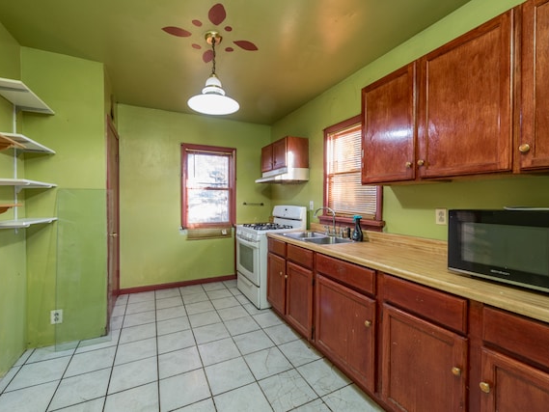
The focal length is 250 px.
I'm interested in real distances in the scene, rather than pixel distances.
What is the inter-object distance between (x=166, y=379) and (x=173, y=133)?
3019mm

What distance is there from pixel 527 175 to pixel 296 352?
1971 millimetres

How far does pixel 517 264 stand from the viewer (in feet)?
3.60

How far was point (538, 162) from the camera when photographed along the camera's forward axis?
113 cm

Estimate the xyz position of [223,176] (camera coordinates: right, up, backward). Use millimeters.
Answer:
(-828, 479, -3997)

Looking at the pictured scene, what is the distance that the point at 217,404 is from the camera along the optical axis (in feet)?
5.19

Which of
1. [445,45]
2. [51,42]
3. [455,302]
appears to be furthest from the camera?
[51,42]

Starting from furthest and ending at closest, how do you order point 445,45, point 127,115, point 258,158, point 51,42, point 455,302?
point 258,158 → point 127,115 → point 51,42 → point 445,45 → point 455,302

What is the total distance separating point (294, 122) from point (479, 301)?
10.0ft

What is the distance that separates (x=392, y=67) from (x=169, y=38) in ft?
6.13

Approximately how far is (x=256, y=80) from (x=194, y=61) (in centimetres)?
67

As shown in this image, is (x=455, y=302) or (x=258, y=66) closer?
(x=455, y=302)

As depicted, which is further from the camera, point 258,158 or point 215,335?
point 258,158

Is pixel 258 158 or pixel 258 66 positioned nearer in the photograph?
pixel 258 66

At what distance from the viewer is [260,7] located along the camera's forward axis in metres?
1.68

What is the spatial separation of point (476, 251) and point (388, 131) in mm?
968

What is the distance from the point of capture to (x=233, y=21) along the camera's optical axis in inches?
71.3

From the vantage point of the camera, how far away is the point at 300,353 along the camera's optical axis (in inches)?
84.0

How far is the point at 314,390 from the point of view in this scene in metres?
1.72

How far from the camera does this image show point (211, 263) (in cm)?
388

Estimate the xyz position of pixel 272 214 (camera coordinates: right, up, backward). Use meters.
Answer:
(-0.04, -0.14, -4.07)

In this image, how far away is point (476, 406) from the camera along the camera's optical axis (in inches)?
42.8

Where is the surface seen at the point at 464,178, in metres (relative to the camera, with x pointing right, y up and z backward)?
(1.15, 0.16, -1.55)
